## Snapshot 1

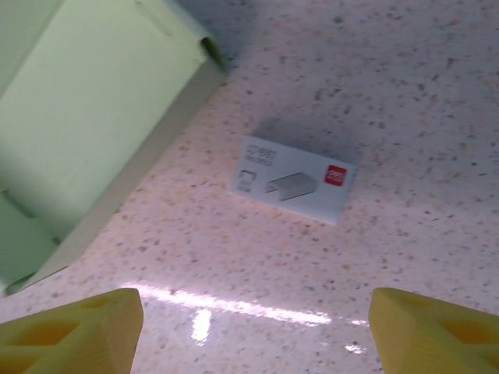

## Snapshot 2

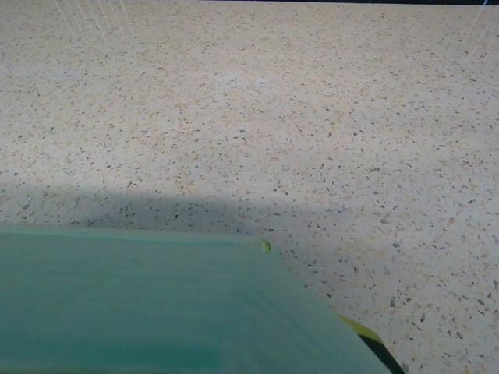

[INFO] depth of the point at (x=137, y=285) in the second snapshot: 7 in
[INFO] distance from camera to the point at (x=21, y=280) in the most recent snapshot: 7 in
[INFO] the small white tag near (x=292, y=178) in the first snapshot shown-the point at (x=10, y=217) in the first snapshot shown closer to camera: the small white tag near (x=292, y=178) in the first snapshot shown
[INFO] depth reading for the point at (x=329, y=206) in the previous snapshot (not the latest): 6 in
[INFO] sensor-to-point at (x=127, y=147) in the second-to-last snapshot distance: 7 in
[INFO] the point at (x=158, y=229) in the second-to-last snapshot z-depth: 7 in
